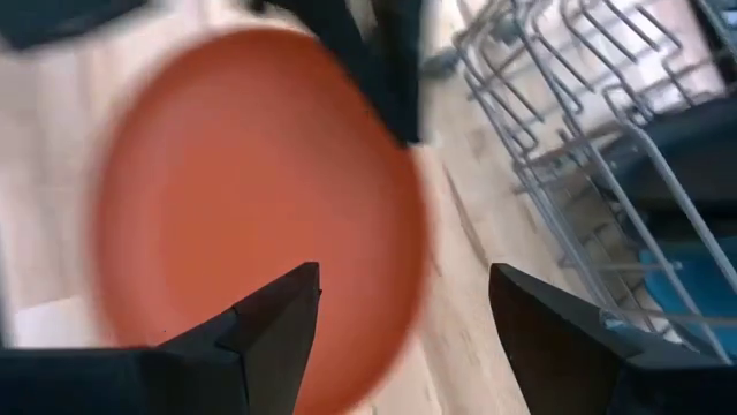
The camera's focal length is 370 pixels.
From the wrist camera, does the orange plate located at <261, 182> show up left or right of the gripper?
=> left
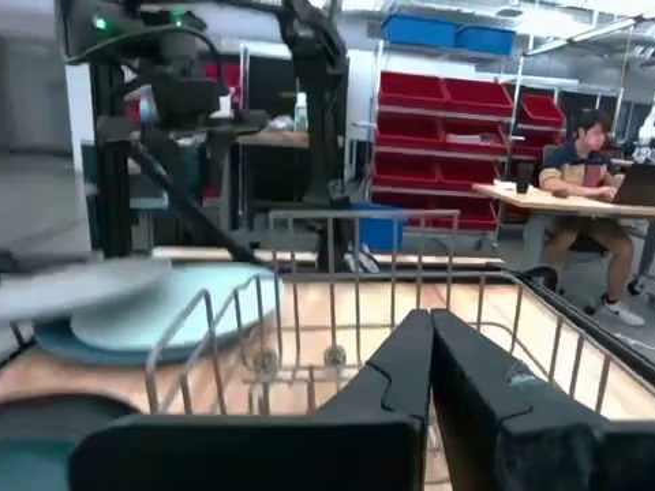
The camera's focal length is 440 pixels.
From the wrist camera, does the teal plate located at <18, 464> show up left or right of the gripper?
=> left
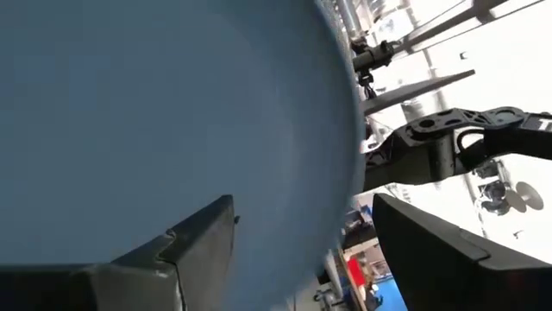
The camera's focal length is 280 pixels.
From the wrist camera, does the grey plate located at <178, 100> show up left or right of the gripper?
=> left
